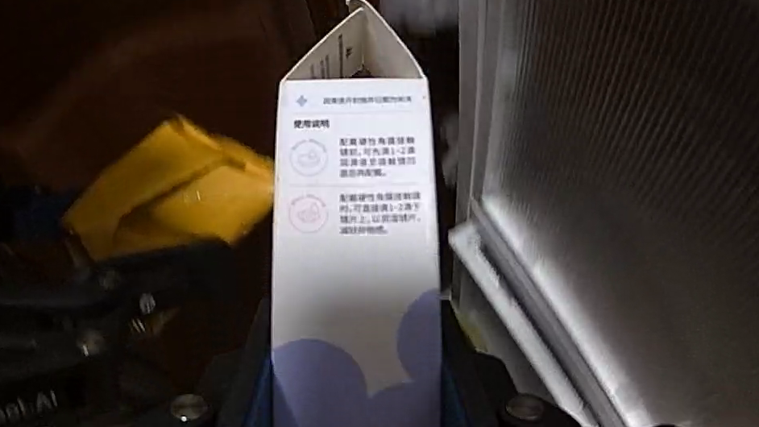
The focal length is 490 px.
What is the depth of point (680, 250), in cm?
17.9
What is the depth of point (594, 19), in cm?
17.2
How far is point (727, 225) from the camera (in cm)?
14.1
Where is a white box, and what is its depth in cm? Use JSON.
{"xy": [357, 242], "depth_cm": 10.2}
